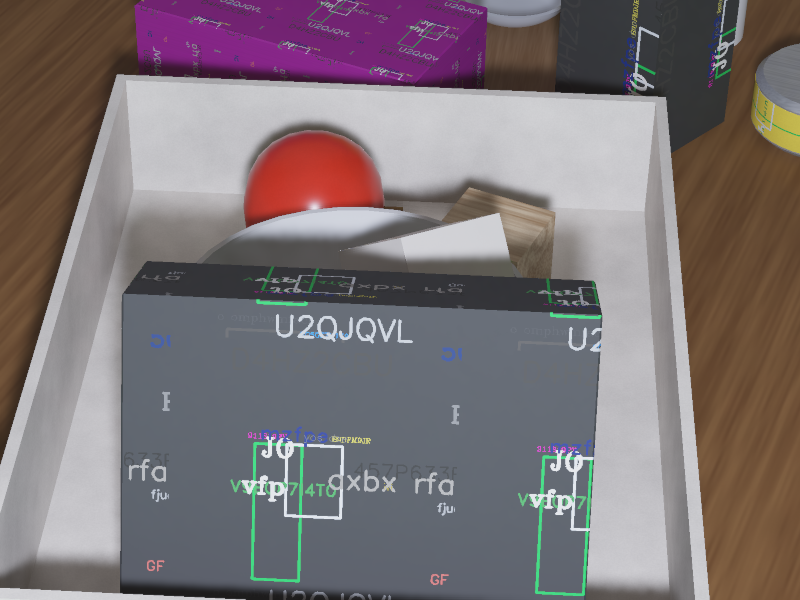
[request] Looking at this photo, what's the depth of the point at <115, 468> (centimetres)? A rough figure will do.
[reply] That's 103 centimeters.
[request] Depth comparison between the point at <198, 355> and the point at <711, 383>: which is farther?
[reply] The point at <711, 383>, I'd say.
[request] From this vantage point, how far off is the point at <686, 284> (centimetres)? A rough figure will do.
[reply] Maybe 116 centimeters.
